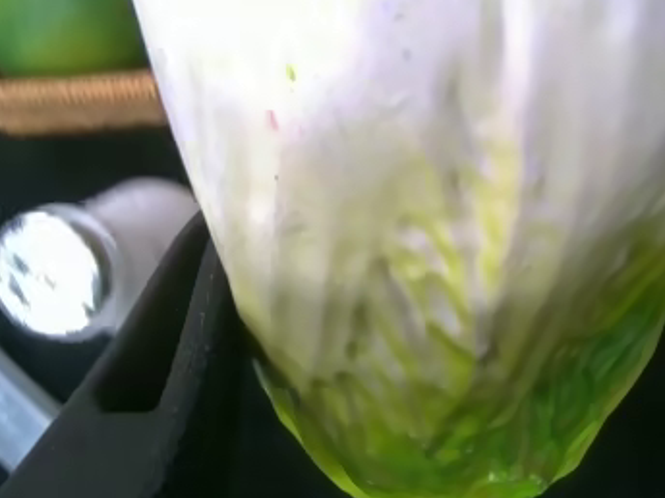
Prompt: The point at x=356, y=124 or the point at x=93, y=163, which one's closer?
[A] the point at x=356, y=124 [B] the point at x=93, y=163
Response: A

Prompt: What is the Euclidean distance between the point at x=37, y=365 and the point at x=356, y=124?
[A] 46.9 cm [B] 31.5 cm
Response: B

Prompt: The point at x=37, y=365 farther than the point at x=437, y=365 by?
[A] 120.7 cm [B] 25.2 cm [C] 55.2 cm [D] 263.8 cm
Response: B

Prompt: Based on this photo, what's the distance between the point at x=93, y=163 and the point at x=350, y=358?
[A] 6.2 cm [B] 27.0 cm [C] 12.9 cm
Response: B

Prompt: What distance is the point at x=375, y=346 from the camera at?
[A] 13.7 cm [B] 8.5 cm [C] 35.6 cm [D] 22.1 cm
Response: B

